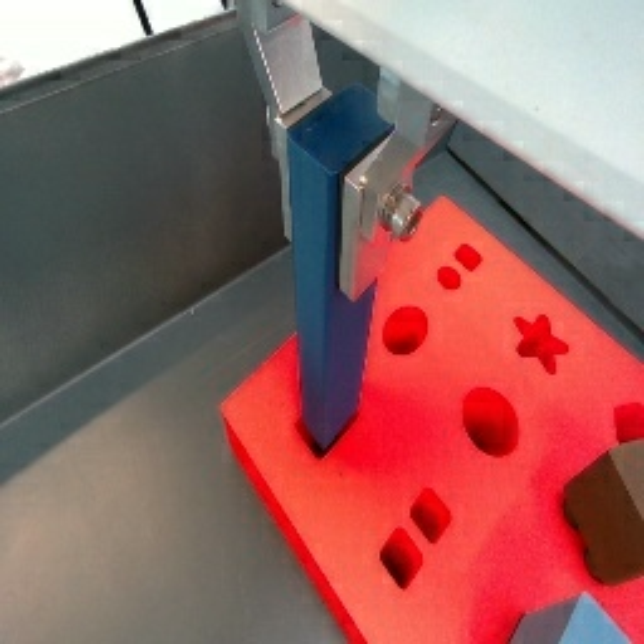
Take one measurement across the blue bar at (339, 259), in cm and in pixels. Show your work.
Actual size ≈ 14.7 cm
Edges: (339, 94), (339, 433)
Size in the image = 433 − 94 = 339 px
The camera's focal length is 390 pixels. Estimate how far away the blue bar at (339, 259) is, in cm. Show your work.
Distance from the camera = focal length × actual size / size in the image = 390 × 14.7 / 339 = 16.9 cm
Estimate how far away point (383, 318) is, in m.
0.276
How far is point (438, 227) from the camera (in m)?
0.319
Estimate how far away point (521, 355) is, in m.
0.289
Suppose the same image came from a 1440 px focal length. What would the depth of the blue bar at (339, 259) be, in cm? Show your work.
Distance from the camera = focal length × actual size / size in the image = 1440 × 14.7 / 339 = 62.4 cm
